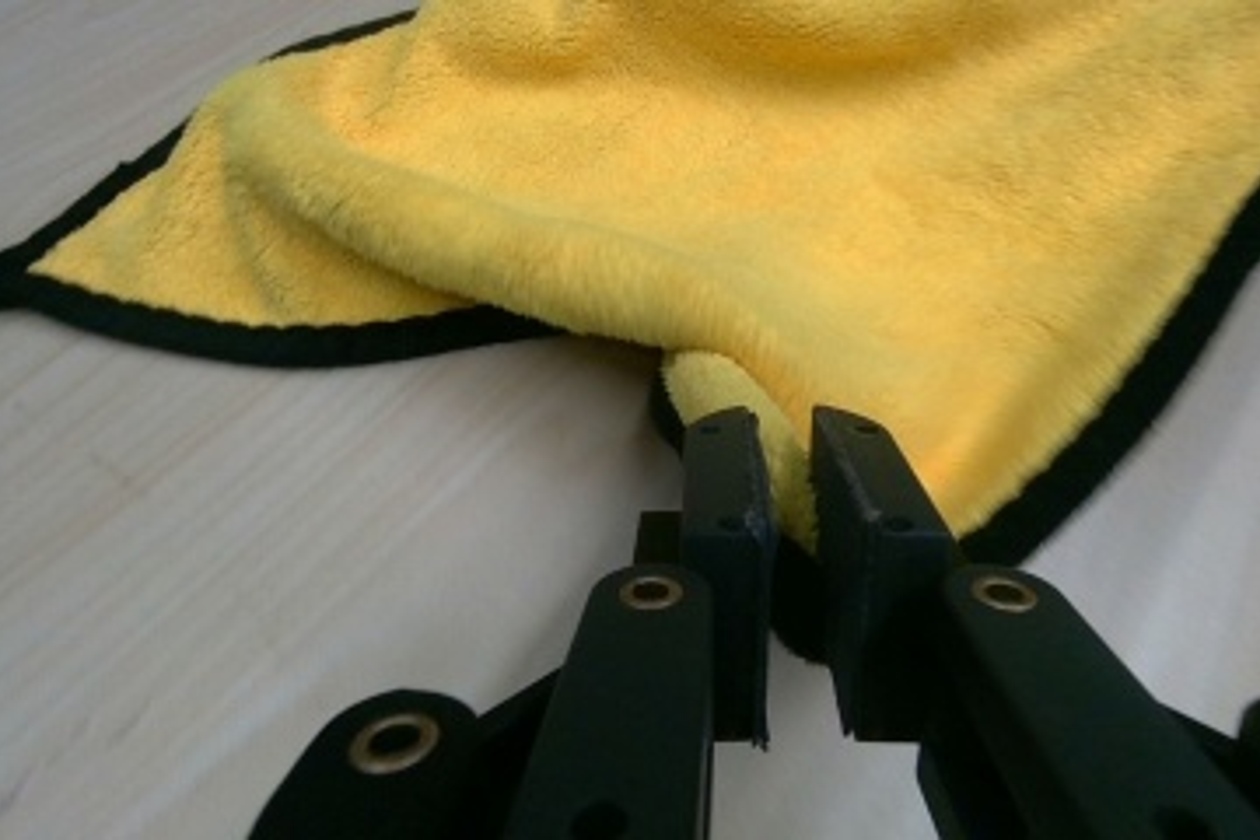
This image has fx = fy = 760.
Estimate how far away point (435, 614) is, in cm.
15.6
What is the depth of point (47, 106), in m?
0.234
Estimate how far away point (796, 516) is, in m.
0.119
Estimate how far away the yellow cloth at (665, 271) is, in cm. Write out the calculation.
Actual size ≈ 29.7 cm
Opposite edges: (40, 271), (1198, 271)
Size in pixels = 1198 - 40 = 1158 px
Depth = focal length × actual size / size in pixels = 760 × 29.7 / 1158 = 19.5 cm
